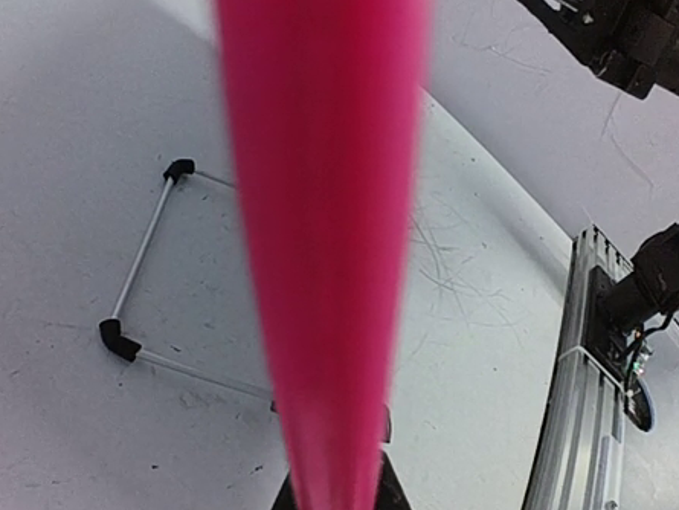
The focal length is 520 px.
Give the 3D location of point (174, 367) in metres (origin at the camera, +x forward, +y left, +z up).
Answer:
(0.274, 0.090, -0.063)

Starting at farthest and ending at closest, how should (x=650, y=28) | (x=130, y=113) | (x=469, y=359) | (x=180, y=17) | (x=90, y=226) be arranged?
1. (x=180, y=17)
2. (x=469, y=359)
3. (x=130, y=113)
4. (x=90, y=226)
5. (x=650, y=28)

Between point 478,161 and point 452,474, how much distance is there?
1.498ft

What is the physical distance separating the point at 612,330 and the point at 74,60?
2.056ft

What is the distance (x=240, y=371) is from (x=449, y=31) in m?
0.605

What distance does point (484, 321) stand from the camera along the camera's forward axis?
0.459 metres

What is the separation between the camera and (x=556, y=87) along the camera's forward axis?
66.4 centimetres

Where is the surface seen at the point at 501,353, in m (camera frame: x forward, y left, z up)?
(0.443, -0.143, -0.089)

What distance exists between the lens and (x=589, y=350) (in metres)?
0.512

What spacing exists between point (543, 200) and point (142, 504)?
692mm

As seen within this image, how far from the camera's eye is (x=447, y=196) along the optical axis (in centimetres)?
56.1

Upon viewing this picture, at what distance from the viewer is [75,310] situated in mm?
257

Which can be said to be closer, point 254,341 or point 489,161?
point 254,341

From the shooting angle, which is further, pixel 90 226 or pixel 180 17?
pixel 180 17

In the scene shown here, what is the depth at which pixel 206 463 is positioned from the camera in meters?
0.250

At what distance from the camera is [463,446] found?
1.150 feet

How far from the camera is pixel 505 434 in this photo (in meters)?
0.383

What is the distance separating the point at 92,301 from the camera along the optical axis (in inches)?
10.48

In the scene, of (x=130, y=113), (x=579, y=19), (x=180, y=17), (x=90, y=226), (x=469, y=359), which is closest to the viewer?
(x=579, y=19)

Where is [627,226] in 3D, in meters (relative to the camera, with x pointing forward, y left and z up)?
(0.700, -0.433, 0.034)

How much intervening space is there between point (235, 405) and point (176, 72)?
296 millimetres

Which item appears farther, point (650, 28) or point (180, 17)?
point (180, 17)

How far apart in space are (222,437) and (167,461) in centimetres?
3.5
